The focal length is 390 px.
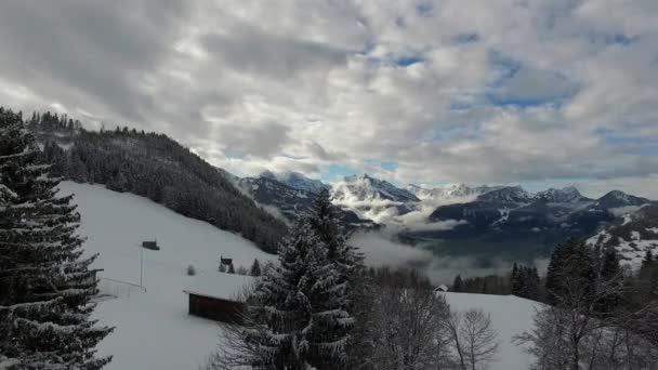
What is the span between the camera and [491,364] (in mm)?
35062

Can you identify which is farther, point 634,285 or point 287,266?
point 634,285

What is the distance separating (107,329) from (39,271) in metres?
3.47

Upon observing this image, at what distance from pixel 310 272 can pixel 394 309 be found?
1288 cm

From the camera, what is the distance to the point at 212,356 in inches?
1102

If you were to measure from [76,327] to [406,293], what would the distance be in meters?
22.5

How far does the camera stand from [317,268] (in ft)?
58.3

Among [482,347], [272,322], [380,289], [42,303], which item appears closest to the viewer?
[42,303]

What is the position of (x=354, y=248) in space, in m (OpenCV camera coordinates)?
(1.47, 3.65, 22.66)

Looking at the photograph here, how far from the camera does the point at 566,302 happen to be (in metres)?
21.9

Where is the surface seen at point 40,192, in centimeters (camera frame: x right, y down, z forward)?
(-935, 23, 1273)

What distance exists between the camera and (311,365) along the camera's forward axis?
17703 millimetres

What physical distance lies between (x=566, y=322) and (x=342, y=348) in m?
13.3

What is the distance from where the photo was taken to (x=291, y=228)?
19.0m

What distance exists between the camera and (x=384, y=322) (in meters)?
27.0

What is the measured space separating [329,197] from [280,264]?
16.5ft

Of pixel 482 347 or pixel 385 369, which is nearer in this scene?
pixel 385 369

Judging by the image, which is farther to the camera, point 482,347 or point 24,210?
point 482,347

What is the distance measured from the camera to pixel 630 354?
23.5 m

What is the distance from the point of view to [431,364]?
91.8 ft

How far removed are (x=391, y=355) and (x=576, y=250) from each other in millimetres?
56815

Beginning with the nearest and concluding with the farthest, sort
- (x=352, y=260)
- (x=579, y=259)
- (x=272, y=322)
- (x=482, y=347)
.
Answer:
(x=272, y=322), (x=352, y=260), (x=482, y=347), (x=579, y=259)

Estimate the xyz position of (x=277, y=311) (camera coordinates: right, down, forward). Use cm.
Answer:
(-226, 554, 1728)
